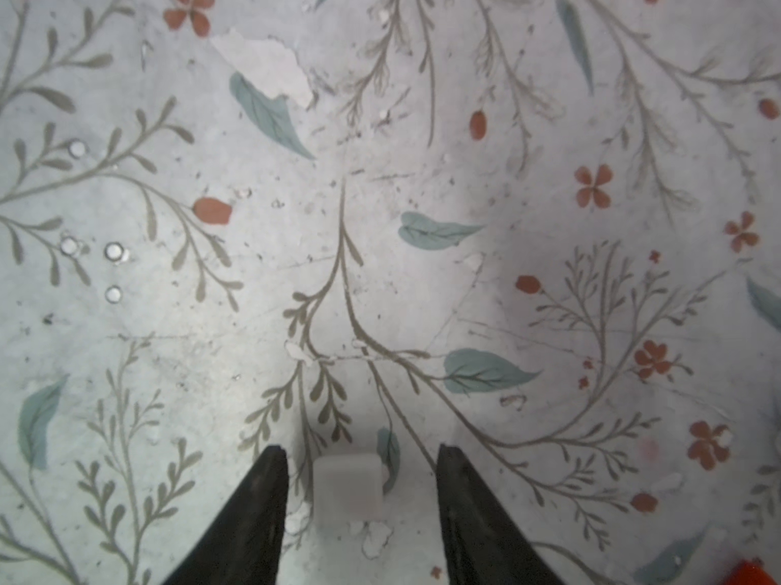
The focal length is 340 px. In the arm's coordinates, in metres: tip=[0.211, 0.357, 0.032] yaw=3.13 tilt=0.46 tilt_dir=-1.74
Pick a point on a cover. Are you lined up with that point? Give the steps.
Cover: pixel (349, 485)
Going straight down, the gripper lands at: (360, 443)
Offset right in the image ~ -0.003 m
Offset up in the image ~ -0.013 m
Image right, in the arm's axes = (cos(yaw), sin(yaw)) = (cos(3.13), sin(3.13)) = (-1.000, 0.012)
Image up, in the arm's axes = (-sin(yaw), cos(yaw)) = (-0.012, -1.000)
Move = offset right * image right + offset up * image up = -0.003 * (-1.000, 0.012) + (-0.013) * (-0.012, -1.000) = (0.003, 0.013) m
Target = tip + move = (0.211, 0.357) + (0.003, 0.013) = (0.214, 0.370) m
Length of the move = sqrt(0.003**2 + 0.013**2) = 0.013 m
Lined up (within 0.02 m)? 0.013 < 0.02, so yes
